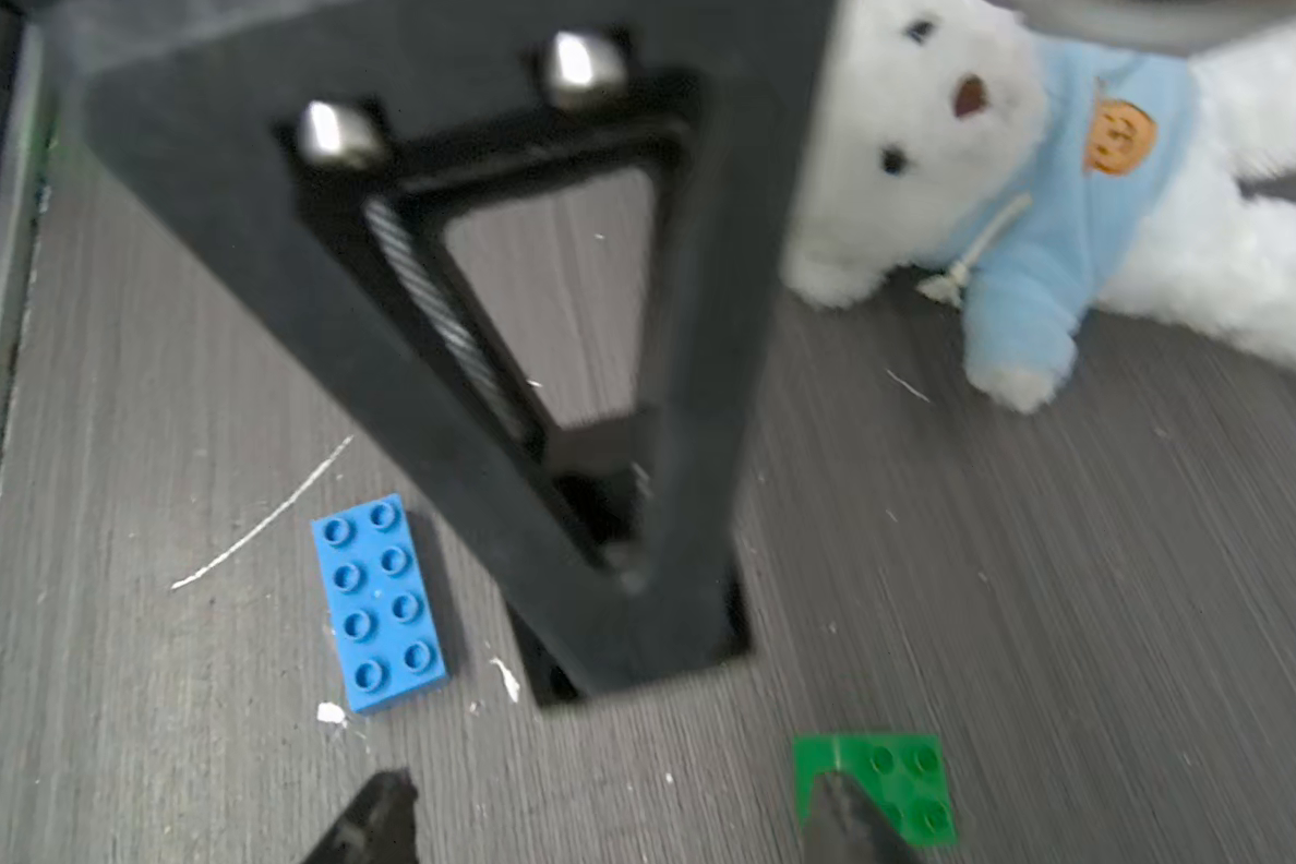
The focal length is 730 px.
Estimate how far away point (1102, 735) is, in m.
0.283
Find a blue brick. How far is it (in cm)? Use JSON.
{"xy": [391, 651], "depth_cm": 25.0}
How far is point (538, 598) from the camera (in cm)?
8.8
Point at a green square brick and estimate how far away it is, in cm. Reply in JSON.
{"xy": [899, 766], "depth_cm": 24.9}
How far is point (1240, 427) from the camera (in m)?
0.352
